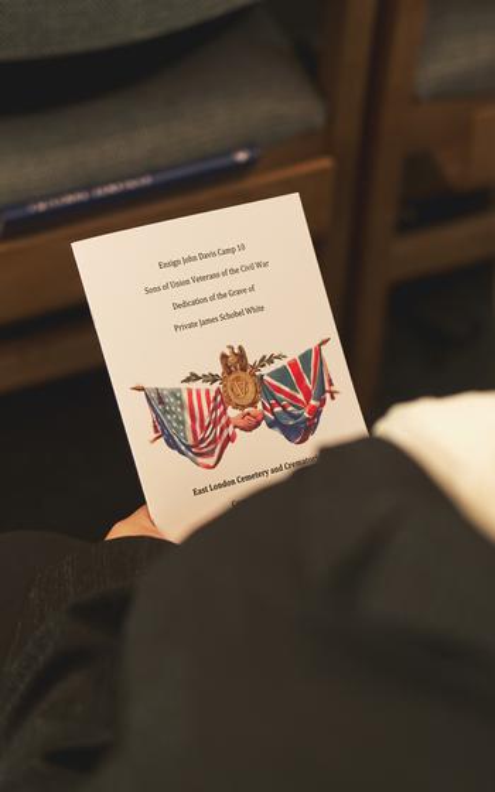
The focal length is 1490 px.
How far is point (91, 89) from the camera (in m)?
1.221
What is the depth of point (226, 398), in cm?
94.7
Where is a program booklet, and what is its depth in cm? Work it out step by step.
Location: (219, 352)
Edges: (200, 214), (236, 502)
Size in pixels = √((236 − 200)² + (502 − 214)²) = 290 px
Physical size ≈ 18.5 cm
Distance = focal length × physical size ÷ size in pixels = 1490 × 18.5 ÷ 290 = 95.1 cm
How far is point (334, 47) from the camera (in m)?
1.241
